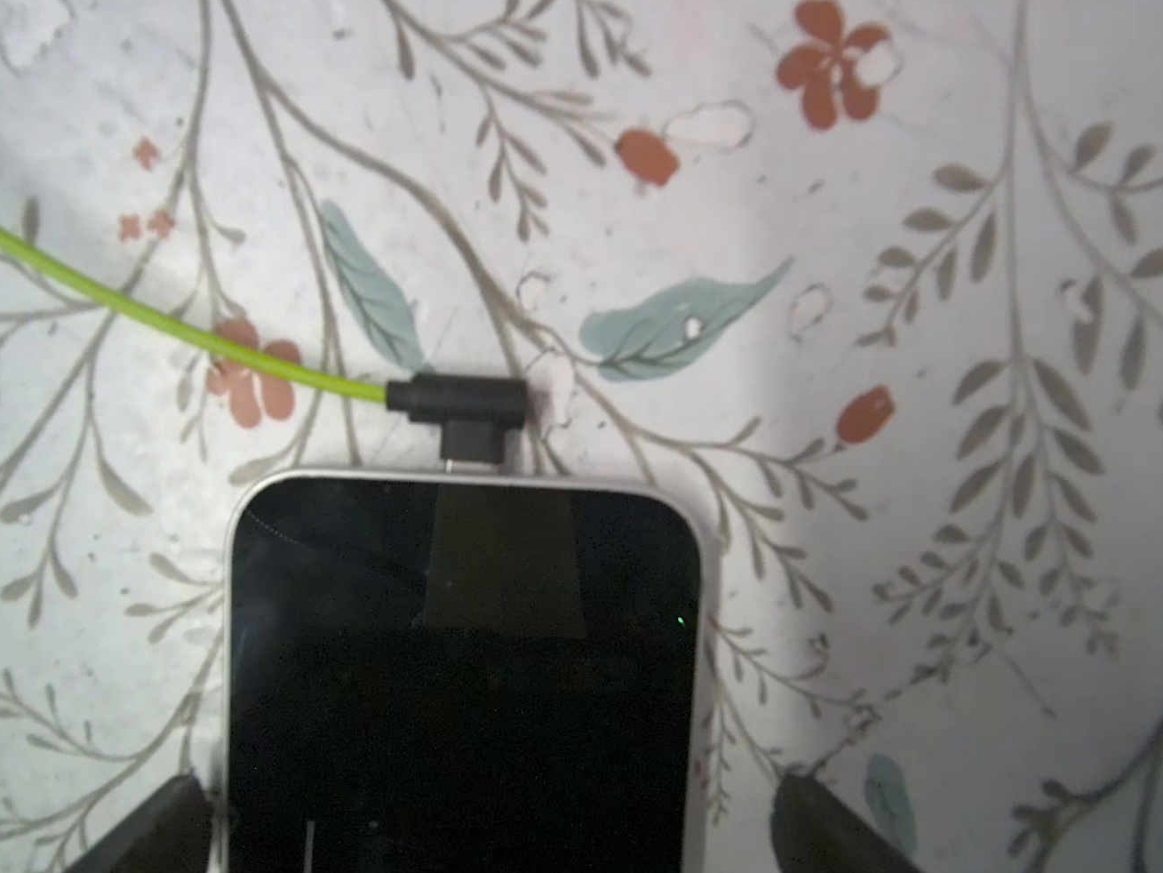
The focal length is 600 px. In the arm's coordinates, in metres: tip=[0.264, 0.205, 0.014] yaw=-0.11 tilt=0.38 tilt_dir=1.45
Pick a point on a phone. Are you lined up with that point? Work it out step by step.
Phone: pixel (461, 740)
Where the gripper would land: (497, 810)
Error right in the picture ≈ -0.005 m
Error up in the picture ≈ 0.010 m
Picture right, in the arm's axes = (cos(yaw), sin(yaw)) = (cos(-0.11), sin(-0.11)) = (0.994, -0.110)
Picture up, in the arm's axes = (-sin(yaw), cos(yaw)) = (0.110, 0.994)
Move = error right * picture right + error up * picture up = -0.005 * (0.994, -0.110) + 0.010 * (0.110, 0.994) = (-0.004, 0.010) m
Target = tip + move = (0.264, 0.205) + (-0.004, 0.010) = (0.260, 0.215) m
Distance to move = sqrt((-0.004)^2 + 0.010^2) = 0.011 m
Lined up (within 0.02 m)? 0.011 < 0.02, so yes
